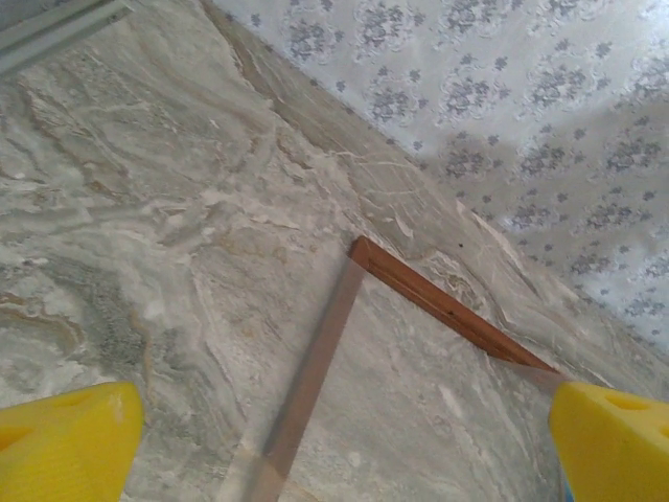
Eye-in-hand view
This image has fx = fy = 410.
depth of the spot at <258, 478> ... 25.9 cm
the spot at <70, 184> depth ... 28.2 cm
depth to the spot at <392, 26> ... 41.1 cm
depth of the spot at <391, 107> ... 47.5 cm
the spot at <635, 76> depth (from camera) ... 37.9 cm
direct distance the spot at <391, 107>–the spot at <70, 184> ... 33.6 cm
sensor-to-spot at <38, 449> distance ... 6.4 cm
